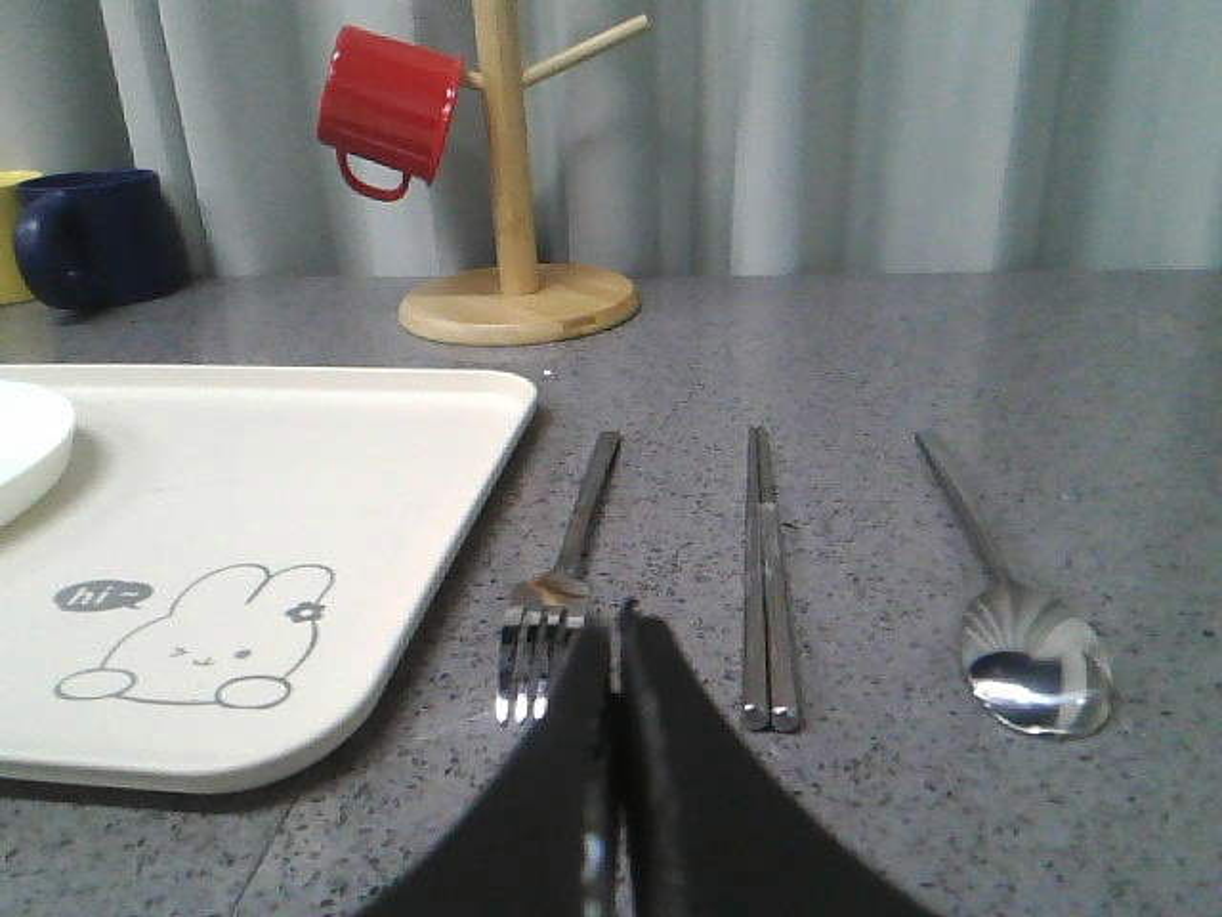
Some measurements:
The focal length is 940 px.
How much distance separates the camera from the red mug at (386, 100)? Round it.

Approximately 20 in.

